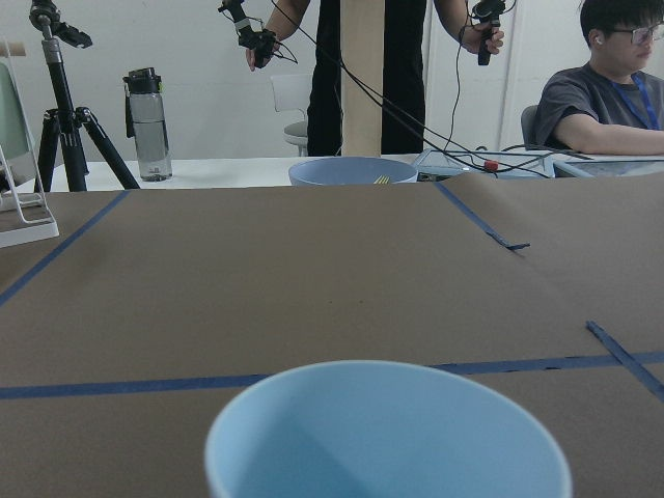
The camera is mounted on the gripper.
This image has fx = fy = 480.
> Which is the closer of the two, the spot at pixel (525,25) or the spot at pixel (326,352)?
the spot at pixel (326,352)
> For this image, determine the depth of the spot at pixel (432,278).
approx. 38.0 cm
> Give me the range from the camera to the spot at pixel (17,292).
approx. 36.4 cm
> Could you work out the distance between the spot at pixel (17,292) and the spot at pixel (525,25)?
approx. 254.2 cm
> State how much farther from the camera the spot at pixel (550,87) is than the spot at pixel (49,453).
approx. 121.7 cm
> Calculate the distance from the spot at pixel (192,226) to the spot at pixel (49,453).
approx. 30.2 cm
> how far is the spot at pixel (326,352) from the spot at pixel (432,278) in real life
approx. 12.9 cm
